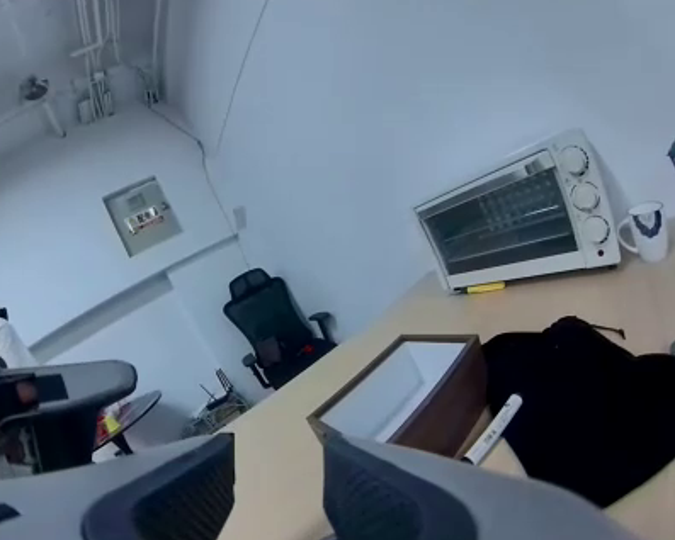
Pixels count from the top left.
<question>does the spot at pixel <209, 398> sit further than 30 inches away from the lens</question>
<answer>yes</answer>
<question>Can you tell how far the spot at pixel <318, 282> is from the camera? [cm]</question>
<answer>162.2</answer>
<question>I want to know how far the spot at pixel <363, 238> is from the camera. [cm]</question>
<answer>120.7</answer>
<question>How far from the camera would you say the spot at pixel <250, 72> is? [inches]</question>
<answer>46.1</answer>
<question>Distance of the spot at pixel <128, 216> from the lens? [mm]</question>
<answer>1570</answer>
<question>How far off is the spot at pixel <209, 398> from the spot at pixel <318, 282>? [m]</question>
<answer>1.258</answer>
